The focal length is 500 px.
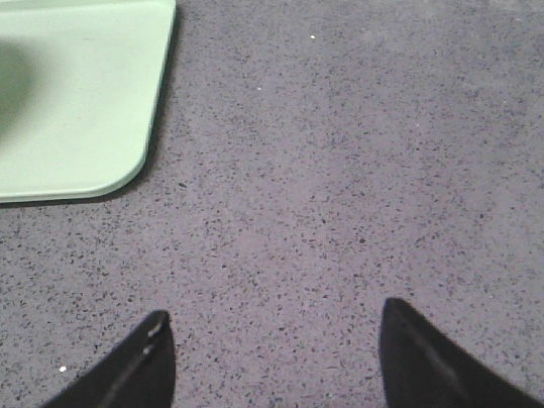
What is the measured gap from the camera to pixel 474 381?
0.08 m

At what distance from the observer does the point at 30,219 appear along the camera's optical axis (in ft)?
1.06

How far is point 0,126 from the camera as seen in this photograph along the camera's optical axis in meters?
0.38

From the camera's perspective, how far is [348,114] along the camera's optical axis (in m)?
0.37

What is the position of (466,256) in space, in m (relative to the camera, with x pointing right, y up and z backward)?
(0.109, -0.029, -0.281)

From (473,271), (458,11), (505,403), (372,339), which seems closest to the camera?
(505,403)

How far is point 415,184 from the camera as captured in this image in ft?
1.04

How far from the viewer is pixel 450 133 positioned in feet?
1.13

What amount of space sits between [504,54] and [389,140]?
0.14 meters

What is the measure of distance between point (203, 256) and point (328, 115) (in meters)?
0.15

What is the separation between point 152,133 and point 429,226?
20.6cm

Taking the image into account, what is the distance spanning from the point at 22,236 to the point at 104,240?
54mm

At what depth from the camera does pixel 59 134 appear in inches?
14.65

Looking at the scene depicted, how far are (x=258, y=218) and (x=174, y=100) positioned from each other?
0.14 m

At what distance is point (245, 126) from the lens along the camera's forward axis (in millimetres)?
367

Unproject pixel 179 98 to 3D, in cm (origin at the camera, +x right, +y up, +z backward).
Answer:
(-7.4, 8.3, -39.4)

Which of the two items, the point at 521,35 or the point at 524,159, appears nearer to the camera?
the point at 524,159

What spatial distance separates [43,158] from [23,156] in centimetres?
1.6

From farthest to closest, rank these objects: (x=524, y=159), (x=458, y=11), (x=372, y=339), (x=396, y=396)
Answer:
(x=458, y=11)
(x=524, y=159)
(x=372, y=339)
(x=396, y=396)

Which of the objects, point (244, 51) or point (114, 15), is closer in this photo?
point (244, 51)

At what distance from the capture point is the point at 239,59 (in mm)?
424

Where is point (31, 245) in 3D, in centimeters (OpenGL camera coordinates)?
(-14.8, -2.6, -30.9)

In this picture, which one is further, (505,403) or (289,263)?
(289,263)
